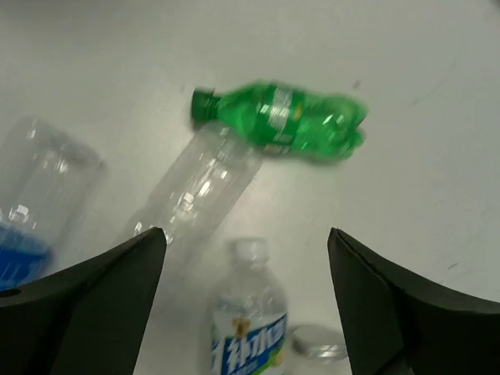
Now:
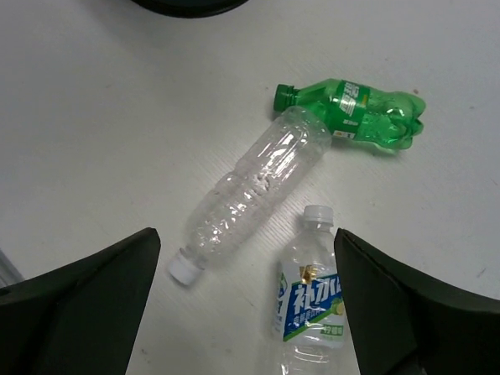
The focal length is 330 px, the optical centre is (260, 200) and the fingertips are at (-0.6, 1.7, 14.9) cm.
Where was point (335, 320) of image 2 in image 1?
[273, 372]
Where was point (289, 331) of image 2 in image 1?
out of view
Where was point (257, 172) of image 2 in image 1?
[177, 204]
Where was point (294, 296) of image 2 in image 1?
[228, 353]
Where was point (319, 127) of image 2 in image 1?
[246, 146]
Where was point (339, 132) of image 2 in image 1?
[271, 146]
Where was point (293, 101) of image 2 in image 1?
[213, 111]
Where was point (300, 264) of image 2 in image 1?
[233, 315]
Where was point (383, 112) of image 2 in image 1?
[321, 120]
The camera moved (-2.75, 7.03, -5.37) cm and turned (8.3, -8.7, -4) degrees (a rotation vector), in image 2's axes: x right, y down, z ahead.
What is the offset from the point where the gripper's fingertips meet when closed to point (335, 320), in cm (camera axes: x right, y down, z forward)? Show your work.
Match in image 1: (273, 372)
Lens distortion: small
Without the rotation = (273, 372) rotated by (-8.3, 8.7, 4) degrees = (312, 444)
Shift in y = 444 - 320 = 124 px
Pixels from centre = 444 - 200 = 244 px
Depth = (focal length * move down - pixels from centre * move ahead) / shift = (330 * 7.03 - 244 * (-5.37)) / 124 = (2319.9 - (-1310.28)) / 124 = 3630.18 / 124 = 29.3 cm
Right of the camera = (x - centre x) * depth / focal length = (335 - 260) * 29.3 / 330 = 6.7 cm
Down from the camera = (y - centre y) * depth / focal length = (320 - 200) * 29.3 / 330 = 10.7 cm
From the fingertips = (right, down, depth) - fingertips = (6.7, 10.7, 29.3) - (-0.6, 1.7, 14.9) = (7.3, 9.0, 14.4) cm
Is that point where the fingertips would close? no
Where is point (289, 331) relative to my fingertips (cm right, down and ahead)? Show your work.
Match in image 1: out of view, so can't triangulate
Depth: about 28.9 cm
Right of the camera = (x - centre x) * depth / focal length = (289 - 260) * 28.9 / 330 = 2.5 cm
Down from the camera = (y - centre y) * depth / focal length = (331 - 200) * 28.9 / 330 = 11.5 cm
From the fingertips = (right, down, depth) - fingertips = (2.5, 11.5, 28.9) - (-0.6, 1.7, 14.9) = (3.1, 9.8, 14.0) cm
Is that point where the fingertips would close? no
